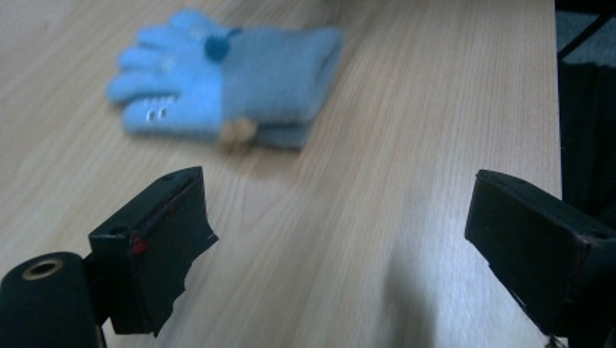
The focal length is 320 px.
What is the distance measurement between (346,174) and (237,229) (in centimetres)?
5.6

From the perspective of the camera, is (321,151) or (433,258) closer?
(433,258)

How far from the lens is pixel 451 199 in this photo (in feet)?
0.460

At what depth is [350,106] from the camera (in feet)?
0.570

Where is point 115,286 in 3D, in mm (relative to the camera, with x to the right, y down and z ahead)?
(-39, 23, 63)

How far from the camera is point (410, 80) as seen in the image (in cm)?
18.2

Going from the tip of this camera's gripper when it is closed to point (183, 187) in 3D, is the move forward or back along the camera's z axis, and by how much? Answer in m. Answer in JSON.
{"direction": "back", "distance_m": 0.030}

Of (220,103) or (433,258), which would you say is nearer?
(433,258)

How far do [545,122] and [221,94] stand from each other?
167 mm

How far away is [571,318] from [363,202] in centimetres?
8.5

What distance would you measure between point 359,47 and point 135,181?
152 millimetres

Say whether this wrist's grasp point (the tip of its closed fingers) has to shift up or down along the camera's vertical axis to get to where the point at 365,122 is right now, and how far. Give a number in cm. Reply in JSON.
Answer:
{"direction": "up", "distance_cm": 3.5}

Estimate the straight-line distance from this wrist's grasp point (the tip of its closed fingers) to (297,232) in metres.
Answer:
0.032

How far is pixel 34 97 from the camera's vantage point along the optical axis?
19.5 centimetres

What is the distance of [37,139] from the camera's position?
175 millimetres

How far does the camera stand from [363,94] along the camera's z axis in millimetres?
178

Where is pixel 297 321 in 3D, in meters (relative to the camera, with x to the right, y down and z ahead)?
(-0.004, 0.055, 0.117)

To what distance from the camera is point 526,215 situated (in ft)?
0.235

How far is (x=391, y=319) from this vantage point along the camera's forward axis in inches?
4.55

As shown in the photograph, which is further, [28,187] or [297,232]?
[28,187]

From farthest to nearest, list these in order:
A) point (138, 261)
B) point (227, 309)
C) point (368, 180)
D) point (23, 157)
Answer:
1. point (23, 157)
2. point (368, 180)
3. point (227, 309)
4. point (138, 261)

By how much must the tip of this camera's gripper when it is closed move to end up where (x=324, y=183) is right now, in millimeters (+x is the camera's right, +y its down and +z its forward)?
(-2, -3, 35)

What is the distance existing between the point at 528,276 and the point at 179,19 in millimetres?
217

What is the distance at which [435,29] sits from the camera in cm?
20.5

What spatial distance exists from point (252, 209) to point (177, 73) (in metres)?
0.094

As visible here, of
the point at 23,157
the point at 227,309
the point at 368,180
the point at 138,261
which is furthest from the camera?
the point at 23,157

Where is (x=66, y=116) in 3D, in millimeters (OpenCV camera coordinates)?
(-142, -34, 184)
